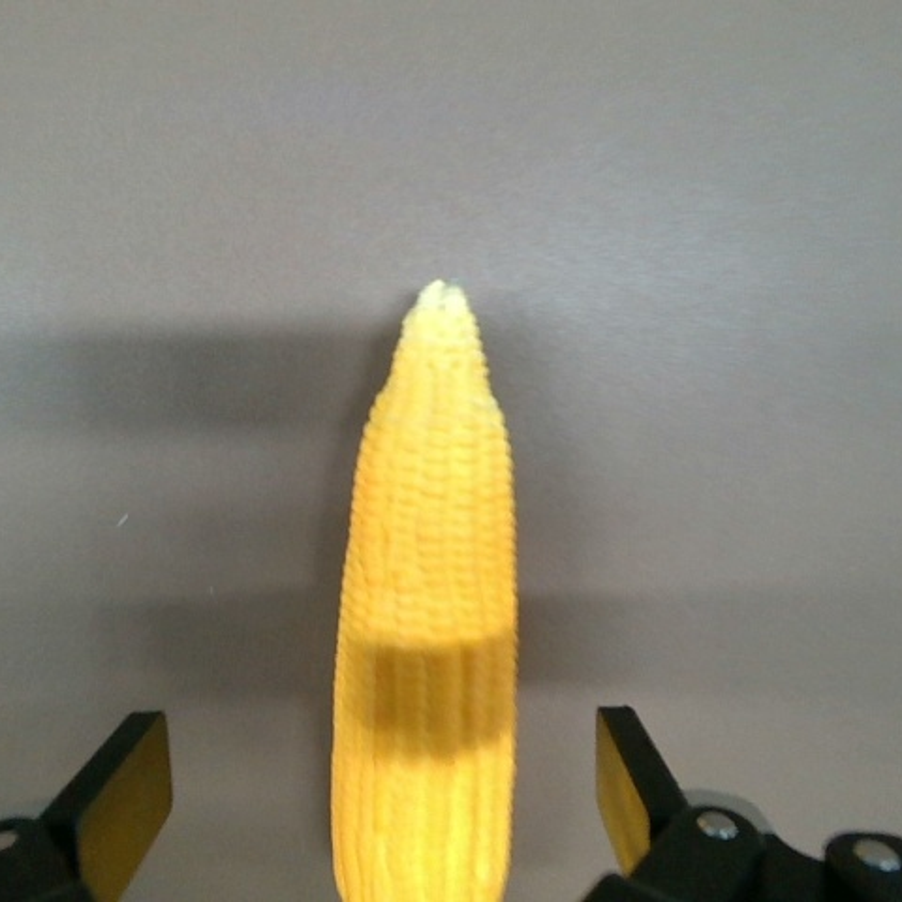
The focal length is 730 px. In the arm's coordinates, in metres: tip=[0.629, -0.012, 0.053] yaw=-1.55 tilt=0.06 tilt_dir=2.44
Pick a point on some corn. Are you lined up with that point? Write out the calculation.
Corn: at (425, 637)
Where the gripper would land: (388, 697)
Offset right in the picture ≈ 0.009 m
Offset up in the picture ≈ 0.015 m
Picture right, in the arm's axes = (cos(yaw), sin(yaw)) = (cos(-1.55), sin(-1.55)) = (0.021, -1.000)
Picture up, in the arm's axes = (-sin(yaw), cos(yaw)) = (1.000, 0.021)
Move = offset right × picture right + offset up × picture up = 0.009 × (0.021, -1.000) + 0.015 × (1.000, 0.021) = (0.015, -0.009) m
Goal = tip + move = (0.629, -0.012) + (0.015, -0.009) = (0.644, -0.021) m
Distance to move = √(0.015² + (-0.009)²) = 0.017 m
Lined up (within 0.02 m)? 0.017 < 0.02, so yes
